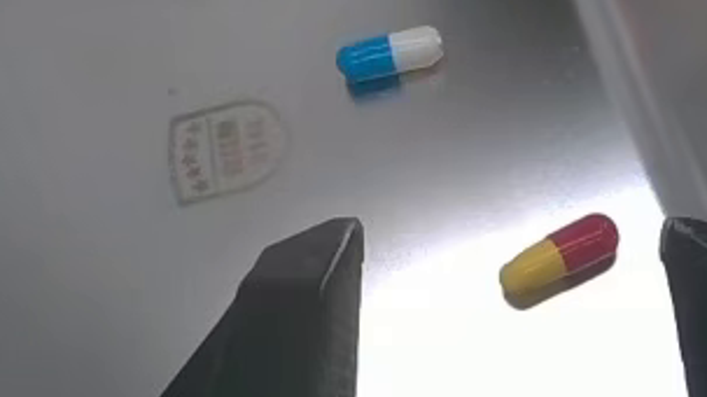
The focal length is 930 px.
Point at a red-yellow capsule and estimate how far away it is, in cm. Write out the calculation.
Location: (558, 258)
Edges: (503, 289), (618, 231)
Span in the image = √((618 − 503)² + (289 − 231)²) = 129 px
Real span ≈ 2.0 cm
Distance = focal length × real span ÷ span in the image = 930 × 2.0 ÷ 129 = 14.4 cm
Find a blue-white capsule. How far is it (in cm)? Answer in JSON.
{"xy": [388, 54], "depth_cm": 16.8}
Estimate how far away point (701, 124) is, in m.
0.151
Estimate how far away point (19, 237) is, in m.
0.168
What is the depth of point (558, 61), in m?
0.169
